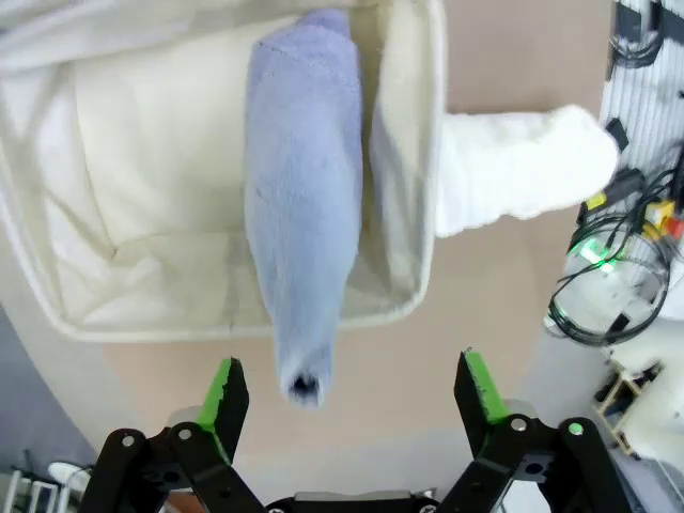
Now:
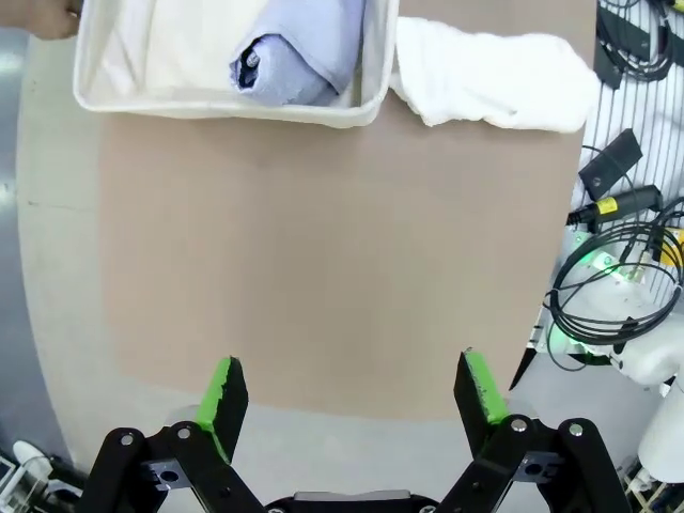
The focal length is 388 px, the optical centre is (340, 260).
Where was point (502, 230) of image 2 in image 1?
[507, 283]
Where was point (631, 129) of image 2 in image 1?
[617, 119]
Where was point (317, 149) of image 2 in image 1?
hidden
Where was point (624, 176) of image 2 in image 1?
hidden
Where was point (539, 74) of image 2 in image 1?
[562, 173]
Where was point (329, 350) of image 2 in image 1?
[359, 404]
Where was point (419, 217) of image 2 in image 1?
[430, 294]
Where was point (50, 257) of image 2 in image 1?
[29, 294]
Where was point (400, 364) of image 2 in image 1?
[421, 398]
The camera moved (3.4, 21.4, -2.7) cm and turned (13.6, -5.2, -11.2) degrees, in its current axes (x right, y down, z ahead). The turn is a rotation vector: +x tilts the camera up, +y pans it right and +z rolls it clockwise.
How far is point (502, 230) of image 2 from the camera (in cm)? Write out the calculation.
Match in image 1: (507, 283)
Lens distortion: too large to triangulate
Estimated depth ≈ 44.3 cm
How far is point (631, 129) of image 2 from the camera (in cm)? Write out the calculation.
Match in image 1: (617, 119)
Lens distortion: too large to triangulate
Estimated depth ≈ 52.3 cm
